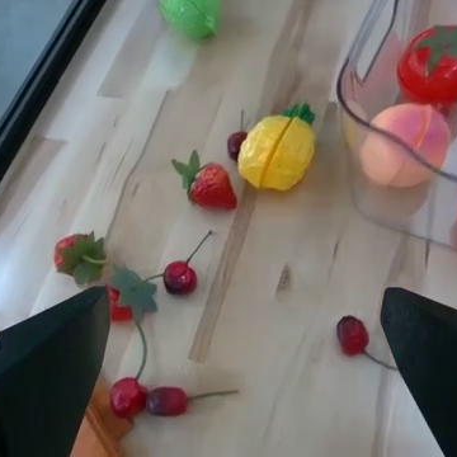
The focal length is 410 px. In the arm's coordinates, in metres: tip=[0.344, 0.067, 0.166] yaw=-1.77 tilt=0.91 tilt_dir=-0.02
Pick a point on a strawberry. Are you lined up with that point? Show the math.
Strawberry: pixel (205, 179)
Spot straight below the gripper: (288, 399)
Gap right in the picture ≈ -0.043 m
Gap up in the picture ≈ 0.143 m
Picture right, in the arm's axes = (cos(yaw), sin(yaw)) = (cos(-1.77), sin(-1.77)) = (-0.198, -0.980)
Picture up, in the arm's axes = (-sin(yaw), cos(yaw)) = (0.980, -0.198)
Move = gap right * picture right + gap up * picture up = -0.043 * (-0.198, -0.980) + 0.143 * (0.980, -0.198) = (0.149, 0.014) m
Goal = tip + move = (0.344, 0.067) + (0.149, 0.014) = (0.493, 0.081) m
Distance to move = sqrt(0.149^2 + 0.014^2) = 0.150 m
Lined up (within 0.02 m)? 0.150 >= 0.02, so no
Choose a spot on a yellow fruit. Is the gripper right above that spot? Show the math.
Yellow fruit: pixel (276, 156)
Spot straight below the gripper: (288, 399)
Gap right in the picture ≈ 0.009 m, after correcting for the viewing angle (in raw pixels, the point is left of the landing spot)
Gap up in the picture ≈ 0.143 m
Picture right, in the arm's axes = (cos(yaw), sin(yaw)) = (cos(-1.77), sin(-1.77)) = (-0.198, -0.980)
Picture up, in the arm's axes = (-sin(yaw), cos(yaw)) = (0.980, -0.198)
Move = gap right * picture right + gap up * picture up = 0.009 * (-0.198, -0.980) + 0.143 * (0.980, -0.198) = (0.138, -0.037) m
Goal = tip + move = (0.344, 0.067) + (0.138, -0.037) = (0.482, 0.030) m
Distance to move = sqrt(0.138^2 + (-0.037)^2) = 0.143 m
Lined up (within 0.02 m)? 0.143 >= 0.02, so no
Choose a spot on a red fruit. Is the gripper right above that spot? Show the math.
Red fruit: pixel (128, 392)
Spot straight below the gripper: (288, 399)
Gap right in the picture ≈ -0.095 m
Gap up in the picture ≈ 0.004 m
Picture right, in the arm's axes = (cos(yaw), sin(yaw)) = (cos(-1.77), sin(-1.77)) = (-0.198, -0.980)
Picture up, in the arm's axes = (-sin(yaw), cos(yaw)) = (0.980, -0.198)
Move = gap right * picture right + gap up * picture up = -0.095 * (-0.198, -0.980) + 0.004 * (0.980, -0.198) = (0.023, 0.092) m
Goal = tip + move = (0.344, 0.067) + (0.023, 0.092) = (0.367, 0.159) m
Distance to move = sqrt(0.023^2 + 0.092^2) = 0.095 m
Lined up (within 0.02 m)? 0.095 >= 0.02, so no
